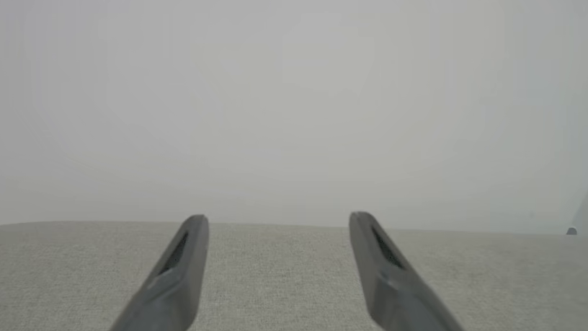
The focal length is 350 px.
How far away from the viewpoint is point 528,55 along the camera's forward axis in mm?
582

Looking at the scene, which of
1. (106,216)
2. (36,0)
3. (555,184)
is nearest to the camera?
(36,0)

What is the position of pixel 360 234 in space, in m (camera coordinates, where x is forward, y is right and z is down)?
(0.096, 0.018, 0.018)

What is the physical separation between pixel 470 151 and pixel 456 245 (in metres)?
0.249

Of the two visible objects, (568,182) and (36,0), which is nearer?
(36,0)

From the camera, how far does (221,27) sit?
0.483m

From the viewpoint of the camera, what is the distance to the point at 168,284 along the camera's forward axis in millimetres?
75

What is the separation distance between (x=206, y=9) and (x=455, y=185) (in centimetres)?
50.7

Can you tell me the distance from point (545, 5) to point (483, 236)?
1.237 ft

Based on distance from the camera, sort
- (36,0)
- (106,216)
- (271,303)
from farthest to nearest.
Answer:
(106,216)
(36,0)
(271,303)

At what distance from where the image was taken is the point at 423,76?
56.3 cm

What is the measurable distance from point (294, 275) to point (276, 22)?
33.9 centimetres

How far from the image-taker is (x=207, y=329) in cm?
27.6

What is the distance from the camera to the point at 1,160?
0.494 metres

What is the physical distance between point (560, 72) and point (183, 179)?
64.5 centimetres

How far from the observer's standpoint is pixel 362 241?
9.4 cm

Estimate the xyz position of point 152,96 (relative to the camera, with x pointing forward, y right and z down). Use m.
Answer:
(0.500, -0.201, -0.098)

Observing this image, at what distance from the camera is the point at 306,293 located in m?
0.325

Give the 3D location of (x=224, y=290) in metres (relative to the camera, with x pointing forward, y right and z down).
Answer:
(0.320, -0.063, 0.112)

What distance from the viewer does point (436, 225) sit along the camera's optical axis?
0.679m

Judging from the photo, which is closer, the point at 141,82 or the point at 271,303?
the point at 271,303

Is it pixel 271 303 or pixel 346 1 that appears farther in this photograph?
pixel 346 1

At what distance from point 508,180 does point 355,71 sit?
37.1 cm
